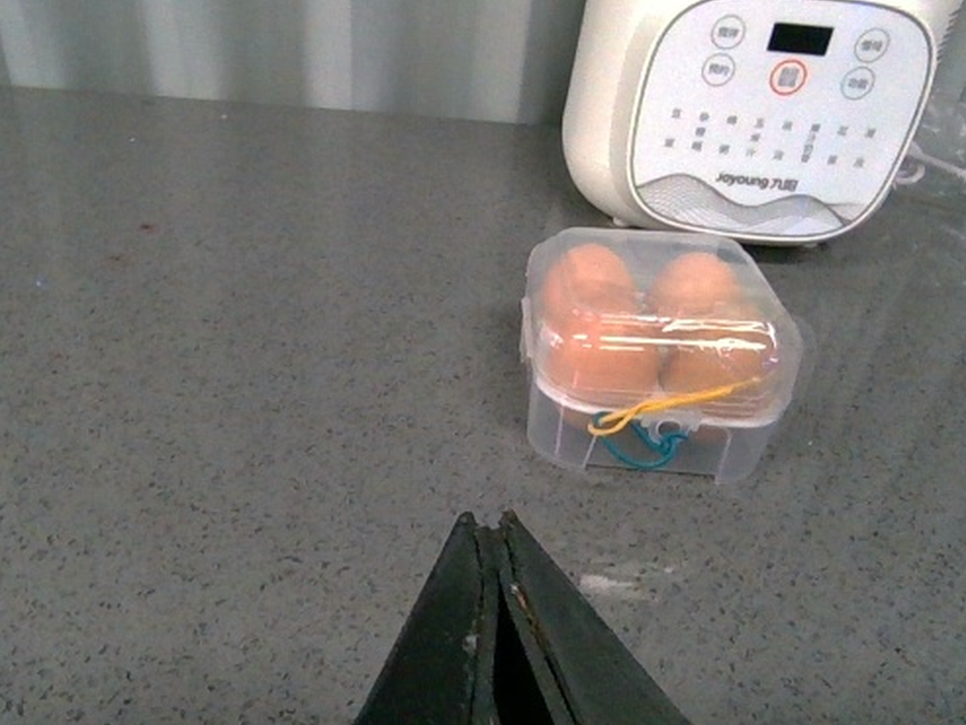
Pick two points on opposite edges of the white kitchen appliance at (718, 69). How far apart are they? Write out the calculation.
Physical size ≈ 19.9 cm
Opposite edges: (575, 69), (933, 69)
Apparent size = 933 - 575 = 358 px
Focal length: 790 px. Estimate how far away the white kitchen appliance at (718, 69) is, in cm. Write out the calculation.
Depth = focal length * physical size / apparent size = 790 * 19.9 / 358 = 43.9 cm
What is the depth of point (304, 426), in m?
0.333
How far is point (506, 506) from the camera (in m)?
0.299
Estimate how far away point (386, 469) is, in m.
0.312
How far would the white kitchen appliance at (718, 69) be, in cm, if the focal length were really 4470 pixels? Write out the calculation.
Depth = focal length * physical size / apparent size = 4470 * 19.9 / 358 = 248.5 cm
